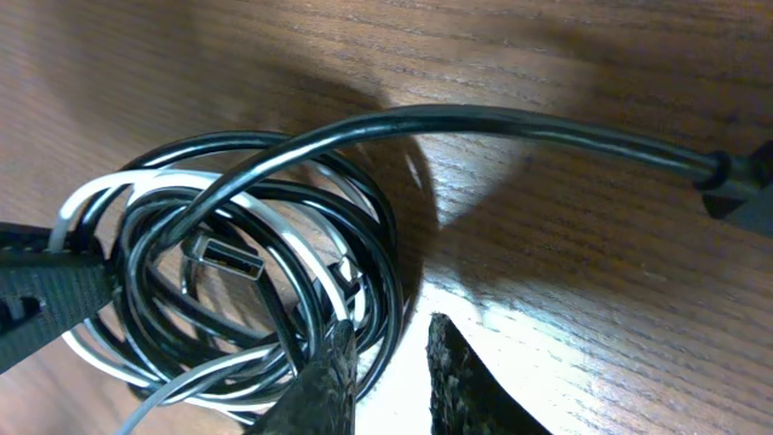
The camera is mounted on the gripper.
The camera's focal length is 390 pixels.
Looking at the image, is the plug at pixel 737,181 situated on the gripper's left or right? Right.
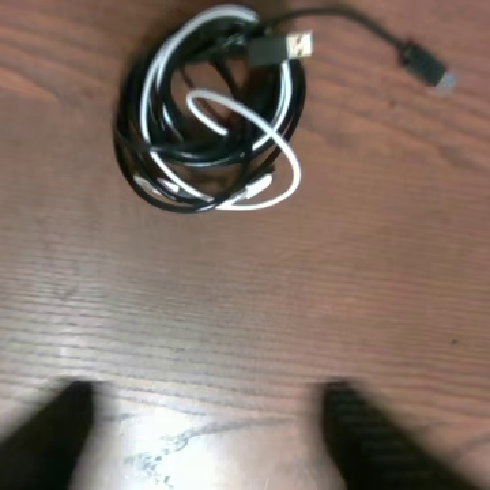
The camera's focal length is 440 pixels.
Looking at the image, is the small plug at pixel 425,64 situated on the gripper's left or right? Right.
